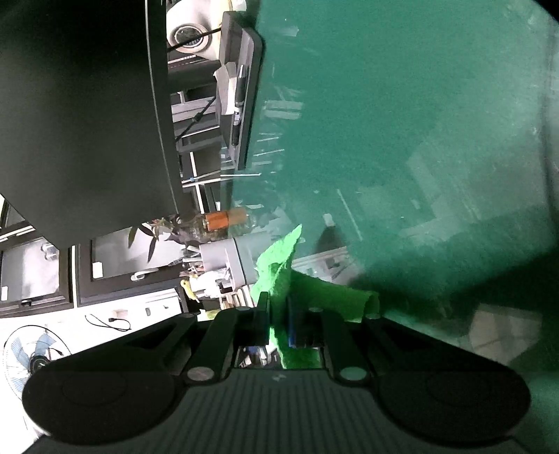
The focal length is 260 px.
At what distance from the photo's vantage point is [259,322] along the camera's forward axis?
94 mm

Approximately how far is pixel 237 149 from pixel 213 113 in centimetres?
116.4

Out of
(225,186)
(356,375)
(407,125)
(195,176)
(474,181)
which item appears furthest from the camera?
(195,176)

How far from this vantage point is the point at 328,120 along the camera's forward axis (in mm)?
161

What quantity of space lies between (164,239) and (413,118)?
0.769m

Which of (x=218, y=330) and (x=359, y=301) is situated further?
(x=359, y=301)

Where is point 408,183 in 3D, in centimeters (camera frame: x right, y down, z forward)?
(6.2, -2.6, 11.1)

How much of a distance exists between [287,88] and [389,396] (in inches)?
9.19

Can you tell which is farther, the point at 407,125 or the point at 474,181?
the point at 407,125

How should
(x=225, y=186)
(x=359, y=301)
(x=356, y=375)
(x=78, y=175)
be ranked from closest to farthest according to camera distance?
(x=356, y=375), (x=359, y=301), (x=78, y=175), (x=225, y=186)

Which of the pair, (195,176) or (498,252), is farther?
(195,176)

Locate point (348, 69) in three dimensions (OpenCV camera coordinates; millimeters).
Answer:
(42, -99, 126)

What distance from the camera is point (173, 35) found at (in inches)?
32.98

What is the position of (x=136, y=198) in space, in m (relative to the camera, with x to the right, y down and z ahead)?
(-0.267, -0.073, 0.435)

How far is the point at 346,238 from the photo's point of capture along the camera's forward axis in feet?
0.579

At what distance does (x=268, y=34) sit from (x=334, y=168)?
173 millimetres

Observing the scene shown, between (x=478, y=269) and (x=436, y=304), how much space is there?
32 mm

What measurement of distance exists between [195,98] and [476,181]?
167.3 cm

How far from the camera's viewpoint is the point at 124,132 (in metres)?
0.298

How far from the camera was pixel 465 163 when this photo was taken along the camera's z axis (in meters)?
0.078

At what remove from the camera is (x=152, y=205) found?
1.569 feet

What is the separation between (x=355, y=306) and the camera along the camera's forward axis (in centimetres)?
12.3

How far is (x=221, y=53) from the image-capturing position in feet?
1.084
